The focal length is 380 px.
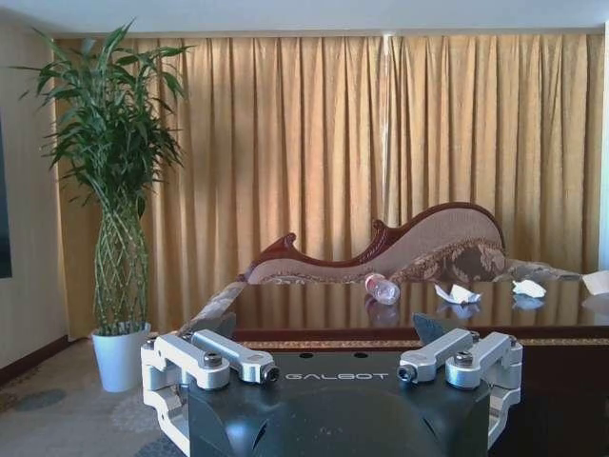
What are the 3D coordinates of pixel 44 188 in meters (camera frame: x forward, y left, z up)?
(2.750, 1.937, 0.335)

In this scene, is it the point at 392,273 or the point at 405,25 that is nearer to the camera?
the point at 392,273

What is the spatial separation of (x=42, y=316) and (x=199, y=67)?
2.170 metres

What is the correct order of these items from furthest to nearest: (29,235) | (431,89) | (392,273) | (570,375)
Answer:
1. (431,89)
2. (29,235)
3. (392,273)
4. (570,375)

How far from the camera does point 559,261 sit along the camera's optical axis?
9.787 ft

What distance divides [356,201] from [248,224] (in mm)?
859

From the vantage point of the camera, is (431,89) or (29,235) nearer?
(29,235)

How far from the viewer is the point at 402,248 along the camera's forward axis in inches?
93.07

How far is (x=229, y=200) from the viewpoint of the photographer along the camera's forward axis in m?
2.936

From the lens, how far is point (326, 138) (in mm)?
2903

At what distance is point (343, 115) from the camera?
2.876m

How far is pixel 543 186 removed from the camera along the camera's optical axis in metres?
2.957

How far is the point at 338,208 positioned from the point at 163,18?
70.63 inches

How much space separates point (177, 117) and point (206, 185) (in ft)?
1.825

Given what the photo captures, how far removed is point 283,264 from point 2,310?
70.41 inches

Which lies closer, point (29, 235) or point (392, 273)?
point (392, 273)

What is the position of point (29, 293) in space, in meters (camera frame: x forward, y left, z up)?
(2.574, 1.913, -0.419)

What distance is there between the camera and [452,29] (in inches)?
107.71

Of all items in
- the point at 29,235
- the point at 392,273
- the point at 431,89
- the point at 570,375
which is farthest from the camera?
the point at 431,89

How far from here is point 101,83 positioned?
2.157 m

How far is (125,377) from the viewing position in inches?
86.44

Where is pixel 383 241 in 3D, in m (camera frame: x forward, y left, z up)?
(2.414, -0.502, -0.052)

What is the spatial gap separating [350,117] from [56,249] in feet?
8.134
